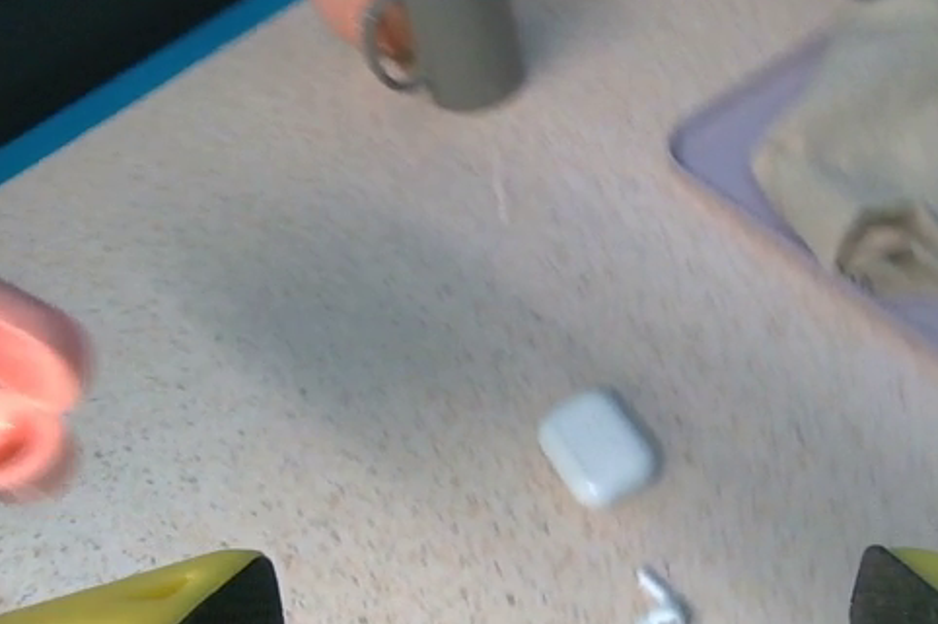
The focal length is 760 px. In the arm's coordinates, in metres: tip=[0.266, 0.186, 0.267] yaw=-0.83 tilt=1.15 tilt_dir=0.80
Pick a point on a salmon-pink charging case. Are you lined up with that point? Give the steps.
Salmon-pink charging case: at (10, 360)
Going straight down, the gripper lands: below the picture
Gap right in the picture: about -0.122 m
Gap up in the picture: about 0.060 m
Picture right, in the arm's axes = (cos(yaw), sin(yaw)) = (cos(-0.83), sin(-0.83)) = (0.675, -0.738)
Picture up, in the arm's axes = (-sin(yaw), cos(yaw)) = (0.738, 0.675)
Move = gap right * picture right + gap up * picture up = -0.122 * (0.675, -0.738) + 0.060 * (0.738, 0.675) = (-0.038, 0.131) m
Goal = tip + move = (0.266, 0.186) + (-0.038, 0.131) = (0.228, 0.317) m
Distance to move = sqrt((-0.038)^2 + 0.131^2) = 0.136 m
Lined up (within 0.02 m)? 0.136 >= 0.02, so no
